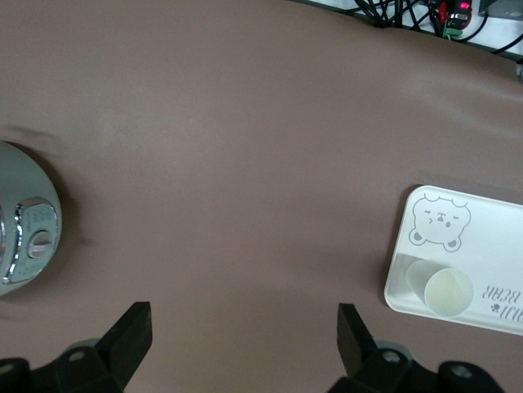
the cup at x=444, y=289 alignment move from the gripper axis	Right: 28 cm, down: 10 cm.
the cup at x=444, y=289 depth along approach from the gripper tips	30 cm.
